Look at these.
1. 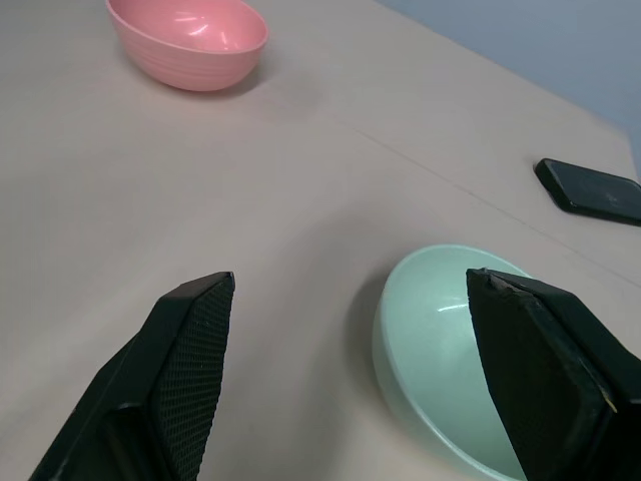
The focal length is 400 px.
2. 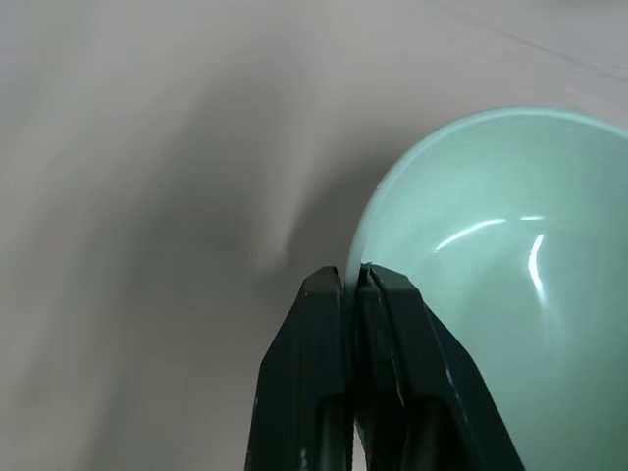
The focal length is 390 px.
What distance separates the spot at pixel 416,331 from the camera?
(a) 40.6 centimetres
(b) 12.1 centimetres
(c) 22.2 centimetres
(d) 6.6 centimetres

(d) 6.6 centimetres

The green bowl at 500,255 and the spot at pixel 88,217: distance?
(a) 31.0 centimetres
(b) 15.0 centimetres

(b) 15.0 centimetres

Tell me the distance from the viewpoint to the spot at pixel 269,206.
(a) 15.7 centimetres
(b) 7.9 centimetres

(a) 15.7 centimetres

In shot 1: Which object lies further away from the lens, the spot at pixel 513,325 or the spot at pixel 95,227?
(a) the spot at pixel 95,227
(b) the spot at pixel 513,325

(a) the spot at pixel 95,227

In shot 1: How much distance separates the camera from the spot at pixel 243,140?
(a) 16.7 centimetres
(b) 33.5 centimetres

(b) 33.5 centimetres

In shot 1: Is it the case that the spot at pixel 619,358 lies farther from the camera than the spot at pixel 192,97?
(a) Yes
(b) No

(b) No

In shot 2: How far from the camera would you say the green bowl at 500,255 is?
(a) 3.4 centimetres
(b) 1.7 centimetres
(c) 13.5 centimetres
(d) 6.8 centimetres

(c) 13.5 centimetres

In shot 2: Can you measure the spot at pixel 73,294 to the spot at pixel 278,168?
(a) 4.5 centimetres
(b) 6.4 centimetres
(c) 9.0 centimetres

(c) 9.0 centimetres

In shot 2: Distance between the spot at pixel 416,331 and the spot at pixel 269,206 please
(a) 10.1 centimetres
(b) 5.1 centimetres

(a) 10.1 centimetres

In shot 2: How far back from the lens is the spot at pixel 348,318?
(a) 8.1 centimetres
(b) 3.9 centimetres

(a) 8.1 centimetres

